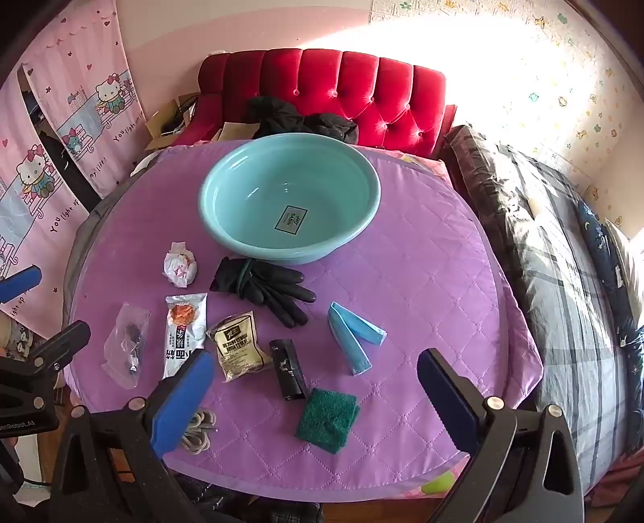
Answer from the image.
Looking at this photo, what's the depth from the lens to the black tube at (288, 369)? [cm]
I'd say 28.6 centimetres.
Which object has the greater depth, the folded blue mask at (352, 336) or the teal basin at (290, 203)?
The teal basin is farther.
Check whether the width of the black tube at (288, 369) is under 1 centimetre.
No
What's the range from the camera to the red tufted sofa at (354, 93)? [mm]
The depth is 902 millimetres.
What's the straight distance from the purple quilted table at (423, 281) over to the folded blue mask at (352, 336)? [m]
Somewhere around 0.157 metres.
